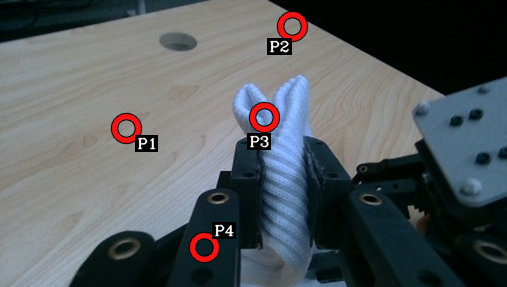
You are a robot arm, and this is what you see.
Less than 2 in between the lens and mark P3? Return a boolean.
False
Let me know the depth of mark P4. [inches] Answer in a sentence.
Mark P4 sits 2.2 in from the camera.
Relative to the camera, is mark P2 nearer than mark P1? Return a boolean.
False
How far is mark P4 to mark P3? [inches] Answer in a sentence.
The vector from mark P4 to mark P3 has a length of 3.0 in.
